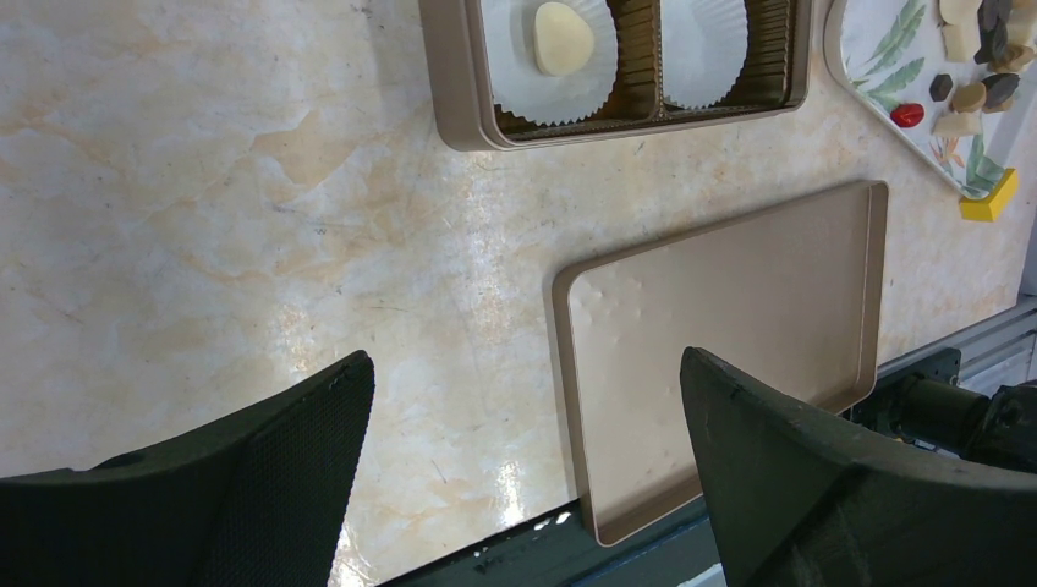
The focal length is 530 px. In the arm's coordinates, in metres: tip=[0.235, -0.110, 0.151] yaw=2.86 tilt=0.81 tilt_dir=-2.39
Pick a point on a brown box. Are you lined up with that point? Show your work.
Brown box: at (477, 127)
Spot straight below the gripper: (398, 284)
Offset right in the image ≈ 0.024 m
Offset up in the image ≈ 0.073 m
Image right, in the arm's axes = (cos(yaw), sin(yaw)) = (cos(2.86), sin(2.86)) = (-0.961, 0.278)
Image up, in the arm's axes = (-sin(yaw), cos(yaw)) = (-0.278, -0.961)
Move = offset right × image right + offset up × image up = 0.024 × (-0.961, 0.278) + 0.073 × (-0.278, -0.961) = (-0.043, -0.063) m
Target = tip + move = (0.235, -0.110) + (-0.043, -0.063) = (0.192, -0.173) m
Distance to move = √((-0.043)² + (-0.063)²) = 0.076 m
Lined up (within 0.02 m)? 0.076 ≥ 0.02, so no
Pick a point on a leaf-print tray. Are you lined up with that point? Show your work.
Leaf-print tray: at (883, 36)
Spot straight below the gripper: (398, 284)
Offset right in the image ≈ 0.375 m
Offset up in the image ≈ 0.165 m
Image right, in the arm's axes = (cos(yaw), sin(yaw)) = (cos(2.86), sin(2.86)) = (-0.961, 0.278)
Image up, in the arm's axes = (-sin(yaw), cos(yaw)) = (-0.278, -0.961)
Move = offset right × image right + offset up × image up = 0.375 × (-0.961, 0.278) + 0.165 × (-0.278, -0.961) = (-0.406, -0.054) m
Target = tip + move = (0.235, -0.110) + (-0.406, -0.054) = (-0.171, -0.164) m
Distance to move = √((-0.406)² + (-0.054)²) = 0.410 m
Lined up (within 0.02 m)? 0.410 ≥ 0.02, so no
